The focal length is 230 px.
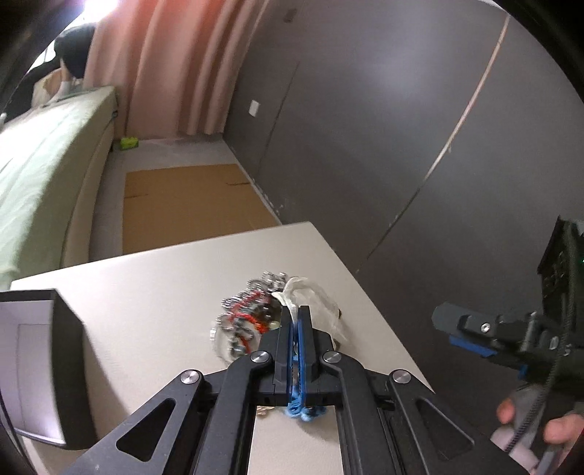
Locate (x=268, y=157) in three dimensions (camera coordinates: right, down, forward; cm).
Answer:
(-12.3, -45.6, 99.8)

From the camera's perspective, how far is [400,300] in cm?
58.1

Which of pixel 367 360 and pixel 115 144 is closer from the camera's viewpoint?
pixel 367 360

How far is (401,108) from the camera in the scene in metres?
0.454

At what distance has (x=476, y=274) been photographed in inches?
15.45

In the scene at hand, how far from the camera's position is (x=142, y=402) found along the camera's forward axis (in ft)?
0.371

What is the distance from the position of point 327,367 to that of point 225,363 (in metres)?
0.120

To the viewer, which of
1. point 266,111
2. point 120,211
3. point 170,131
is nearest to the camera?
point 120,211

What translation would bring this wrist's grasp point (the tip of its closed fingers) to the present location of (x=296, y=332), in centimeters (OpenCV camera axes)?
(0.1, 0.5, -2.3)

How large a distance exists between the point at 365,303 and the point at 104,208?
102.9 centimetres

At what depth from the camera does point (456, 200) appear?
0.408 m

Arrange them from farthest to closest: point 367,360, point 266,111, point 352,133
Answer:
1. point 266,111
2. point 352,133
3. point 367,360

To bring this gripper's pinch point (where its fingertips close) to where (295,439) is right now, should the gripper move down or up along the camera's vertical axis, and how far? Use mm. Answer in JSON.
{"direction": "down", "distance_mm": 114}

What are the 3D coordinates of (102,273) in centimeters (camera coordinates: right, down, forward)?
(-19.2, 1.9, 16.4)

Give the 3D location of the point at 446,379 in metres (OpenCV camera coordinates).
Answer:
(0.439, 0.361, 0.457)

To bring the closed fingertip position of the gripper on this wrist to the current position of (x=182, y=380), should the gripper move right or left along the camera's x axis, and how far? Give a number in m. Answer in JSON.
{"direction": "left", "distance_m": 0.038}

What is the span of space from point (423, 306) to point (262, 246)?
0.487m

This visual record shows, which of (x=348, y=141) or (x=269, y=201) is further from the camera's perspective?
(x=269, y=201)

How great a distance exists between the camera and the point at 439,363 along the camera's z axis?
480 mm

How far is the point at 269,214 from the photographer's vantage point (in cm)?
101.3

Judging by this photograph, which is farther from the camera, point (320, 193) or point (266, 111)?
point (266, 111)

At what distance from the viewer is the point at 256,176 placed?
1122mm

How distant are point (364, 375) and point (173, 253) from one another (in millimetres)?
215

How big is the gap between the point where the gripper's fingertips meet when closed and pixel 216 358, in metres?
0.088

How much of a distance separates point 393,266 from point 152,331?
1.930 ft

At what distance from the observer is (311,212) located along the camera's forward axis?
0.825m

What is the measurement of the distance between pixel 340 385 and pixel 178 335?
15.1 cm
